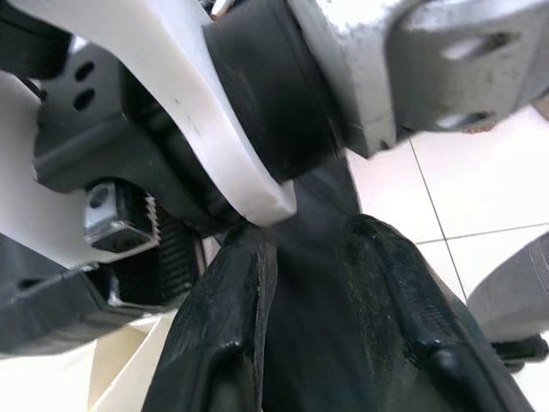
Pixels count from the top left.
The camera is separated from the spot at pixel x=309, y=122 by 72 mm.
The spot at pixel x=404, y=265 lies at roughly 66 mm from the camera.
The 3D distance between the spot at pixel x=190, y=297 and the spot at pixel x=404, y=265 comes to 42 mm.
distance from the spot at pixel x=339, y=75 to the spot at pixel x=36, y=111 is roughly 64 mm
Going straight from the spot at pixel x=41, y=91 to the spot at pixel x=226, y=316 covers 63 mm.
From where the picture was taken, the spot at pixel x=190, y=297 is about 69 mm away.
